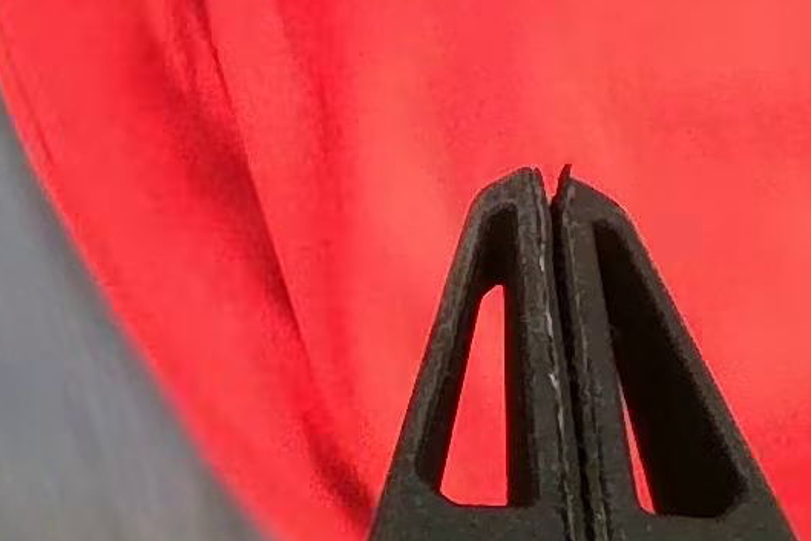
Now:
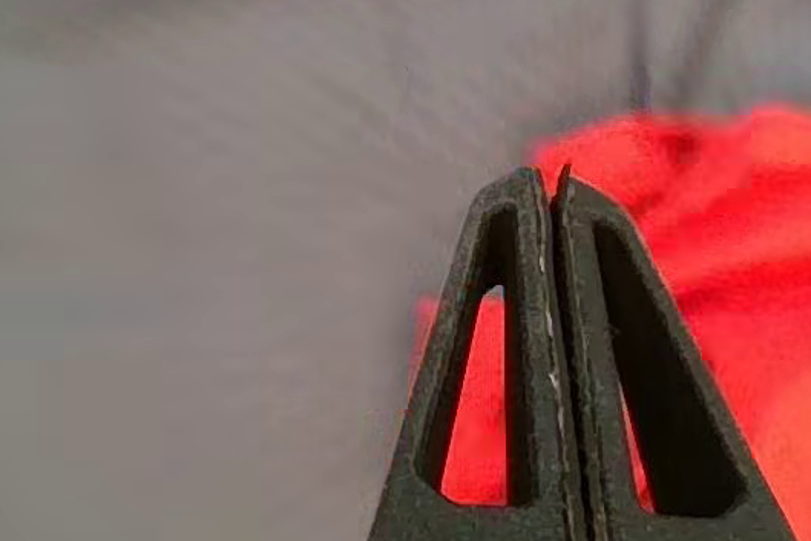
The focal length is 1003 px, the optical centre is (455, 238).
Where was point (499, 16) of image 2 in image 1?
out of view
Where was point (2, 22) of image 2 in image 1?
out of view
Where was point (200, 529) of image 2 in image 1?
out of view
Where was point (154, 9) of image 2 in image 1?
out of view
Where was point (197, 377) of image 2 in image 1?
out of view
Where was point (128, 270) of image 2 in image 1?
out of view
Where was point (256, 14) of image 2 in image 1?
out of view
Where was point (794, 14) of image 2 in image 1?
out of view
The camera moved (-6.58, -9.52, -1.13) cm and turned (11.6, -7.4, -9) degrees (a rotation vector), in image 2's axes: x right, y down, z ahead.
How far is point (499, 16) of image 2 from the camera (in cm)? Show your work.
Same point in image 1: out of view, so can't triangulate
Depth ~ 26.0 cm
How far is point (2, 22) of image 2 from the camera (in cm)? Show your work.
Same point in image 1: out of view, so can't triangulate
Depth ~ 23.4 cm
